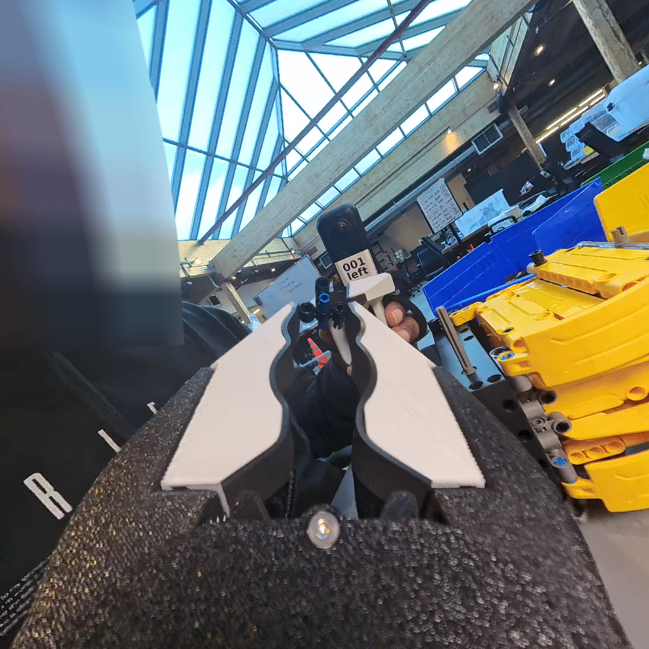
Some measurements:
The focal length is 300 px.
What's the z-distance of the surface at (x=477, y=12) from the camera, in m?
4.100 metres.
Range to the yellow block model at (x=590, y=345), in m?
0.110 metres.
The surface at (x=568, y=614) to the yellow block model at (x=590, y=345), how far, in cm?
9.8 centimetres.
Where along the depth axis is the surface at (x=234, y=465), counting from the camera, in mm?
65 millimetres.
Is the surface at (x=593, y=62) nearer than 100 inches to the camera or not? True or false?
False.
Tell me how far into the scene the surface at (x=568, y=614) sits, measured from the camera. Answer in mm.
43 millimetres.
